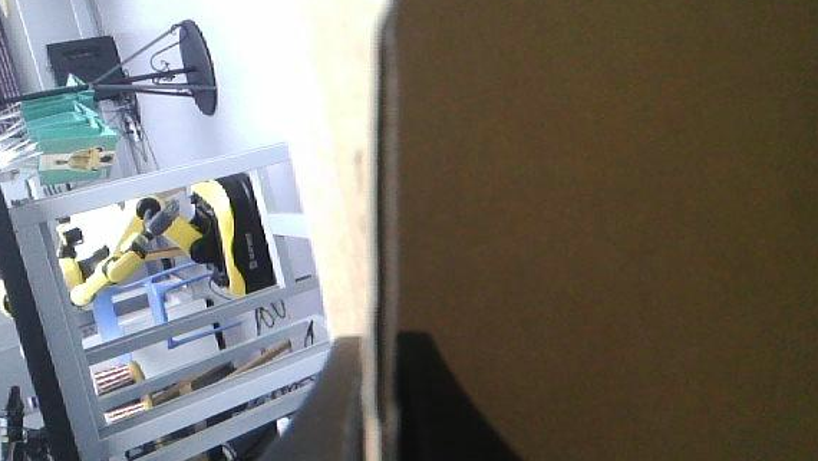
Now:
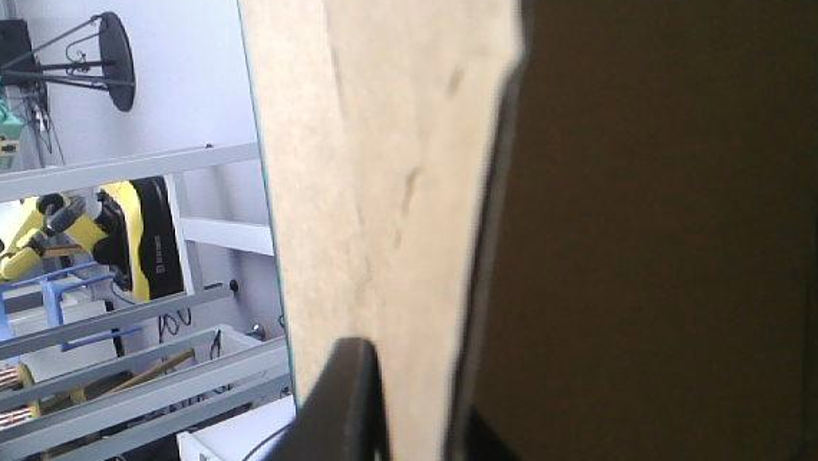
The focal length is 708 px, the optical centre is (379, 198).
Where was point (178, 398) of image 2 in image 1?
[277, 386]
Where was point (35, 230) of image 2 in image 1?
[136, 234]
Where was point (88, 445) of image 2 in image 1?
[196, 434]
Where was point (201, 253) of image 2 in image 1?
[290, 247]
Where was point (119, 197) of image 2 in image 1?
[210, 198]
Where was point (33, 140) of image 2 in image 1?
[129, 149]
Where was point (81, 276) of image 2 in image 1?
[181, 276]
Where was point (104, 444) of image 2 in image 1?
[210, 432]
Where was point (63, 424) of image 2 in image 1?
[172, 414]
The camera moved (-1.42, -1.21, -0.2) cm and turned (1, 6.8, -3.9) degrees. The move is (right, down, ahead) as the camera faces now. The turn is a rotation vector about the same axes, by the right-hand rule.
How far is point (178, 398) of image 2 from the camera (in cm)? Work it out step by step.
Same point in image 1: (277, 386)
Lens distortion: small
With the camera's turn undone = (277, 386) rotated by (-1, -6.8, 3.9) degrees = (175, 394)
Shift in y = 394 - 398 = -4 px, too small to triangulate
Depth ≈ 201.7 cm
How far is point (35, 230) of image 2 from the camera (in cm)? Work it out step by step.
Same point in image 1: (136, 234)
Lens distortion: small
With the camera's turn undone = (136, 234) rotated by (-1, -6.8, 3.9) degrees = (35, 228)
Shift in y = 228 - 230 = -2 px, too small to triangulate
Depth ≈ 339.9 cm
